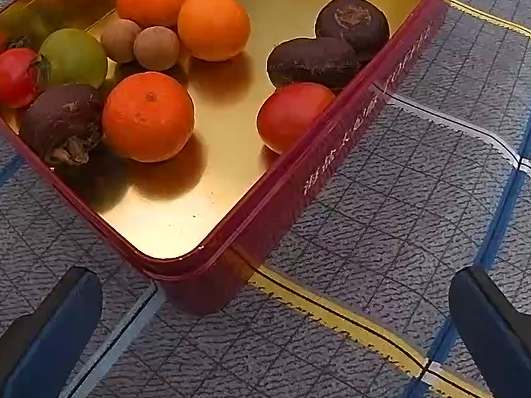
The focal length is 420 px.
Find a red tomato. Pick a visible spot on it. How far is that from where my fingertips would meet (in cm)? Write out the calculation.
Where the fingertips would meet: pixel (279, 262), depth: about 12.9 cm
Red tomato: pixel (287, 113), depth: about 16.0 cm
Ahead = object depth - fingertip depth = 16.0 - 12.9 = 3.1 cm
Right of the fingertips: about 0.3 cm
Down from the fingertips: about -5.0 cm
Distance = sqrt(ahead^2 + right^2 + down^2) = sqrt(3.1^2 + 0.3^2 + (-5.0)^2) = 5.9 cm
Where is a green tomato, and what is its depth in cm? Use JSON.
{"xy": [73, 58], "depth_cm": 17.7}
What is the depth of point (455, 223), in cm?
15.7
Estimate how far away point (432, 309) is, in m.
0.137
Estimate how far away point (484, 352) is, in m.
0.078
